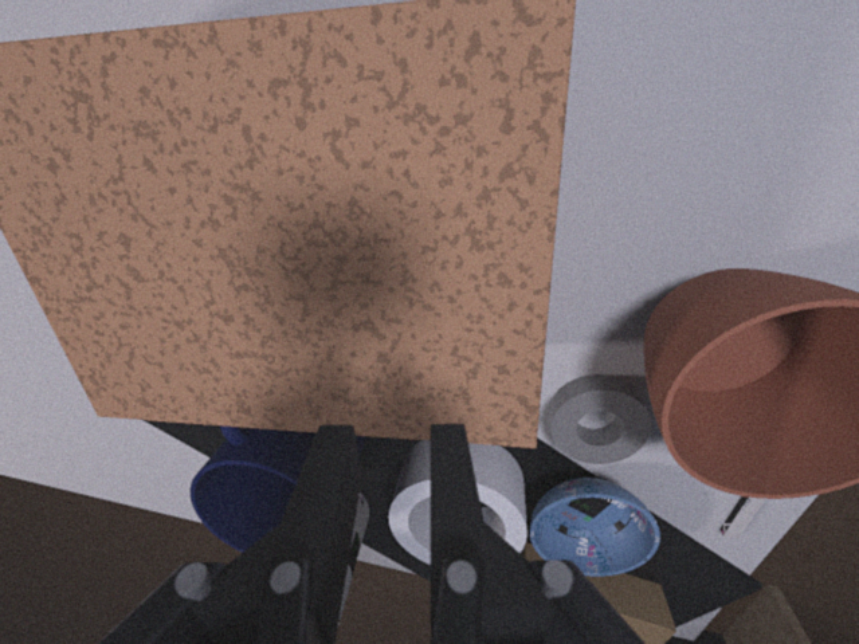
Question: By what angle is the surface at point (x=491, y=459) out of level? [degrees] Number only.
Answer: 90

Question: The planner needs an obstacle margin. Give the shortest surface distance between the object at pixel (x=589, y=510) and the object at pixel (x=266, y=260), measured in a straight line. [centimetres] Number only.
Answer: 11.1

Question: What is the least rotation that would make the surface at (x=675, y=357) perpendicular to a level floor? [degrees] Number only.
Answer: 4

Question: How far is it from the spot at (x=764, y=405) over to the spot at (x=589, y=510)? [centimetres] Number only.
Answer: 15.4

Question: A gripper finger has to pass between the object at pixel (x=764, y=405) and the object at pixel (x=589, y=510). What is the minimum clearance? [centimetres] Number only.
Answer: 7.2

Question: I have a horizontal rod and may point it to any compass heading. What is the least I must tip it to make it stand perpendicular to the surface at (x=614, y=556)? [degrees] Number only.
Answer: 20

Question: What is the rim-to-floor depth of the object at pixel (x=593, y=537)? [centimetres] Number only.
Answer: 2.8

